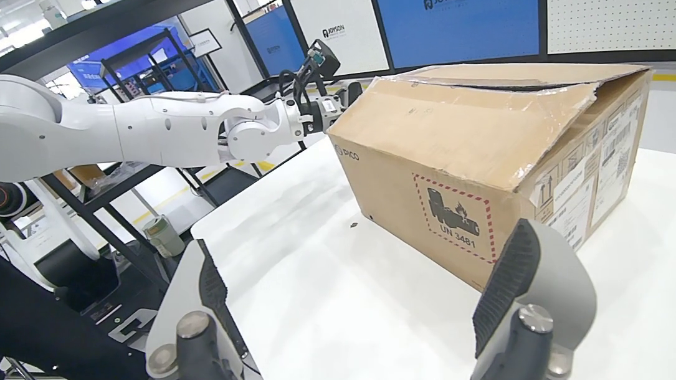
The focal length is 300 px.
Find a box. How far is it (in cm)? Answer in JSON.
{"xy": [446, 154], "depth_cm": 27.4}
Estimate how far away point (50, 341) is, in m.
0.671
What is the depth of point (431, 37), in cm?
251.1
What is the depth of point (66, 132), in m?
0.370
